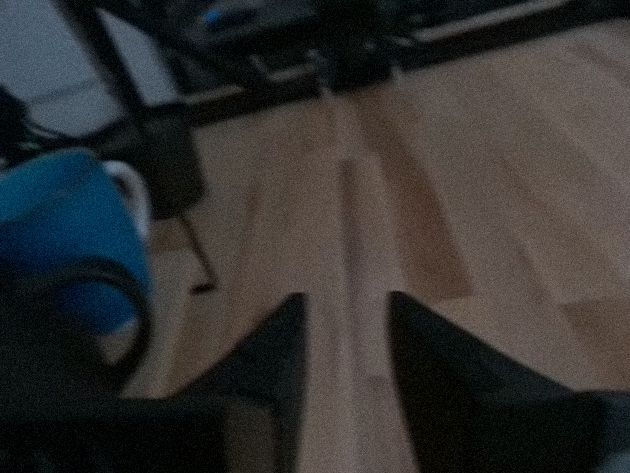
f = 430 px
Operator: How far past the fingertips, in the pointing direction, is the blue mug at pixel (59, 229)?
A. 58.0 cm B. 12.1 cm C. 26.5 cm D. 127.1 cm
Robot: B
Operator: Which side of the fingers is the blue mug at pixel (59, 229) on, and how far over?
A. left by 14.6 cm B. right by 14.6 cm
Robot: A
